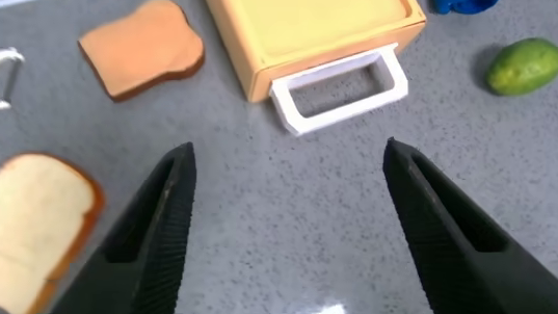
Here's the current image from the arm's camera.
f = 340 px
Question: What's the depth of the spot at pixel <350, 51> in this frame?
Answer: 34.8 cm

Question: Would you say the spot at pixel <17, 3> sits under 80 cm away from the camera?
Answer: Yes

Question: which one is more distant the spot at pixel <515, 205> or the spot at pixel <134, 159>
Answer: The spot at pixel <515, 205>

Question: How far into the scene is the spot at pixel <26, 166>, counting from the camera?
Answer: 30.2 cm

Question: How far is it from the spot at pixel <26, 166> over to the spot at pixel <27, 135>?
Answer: 4.5 cm

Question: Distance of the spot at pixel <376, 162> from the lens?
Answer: 39.0 cm

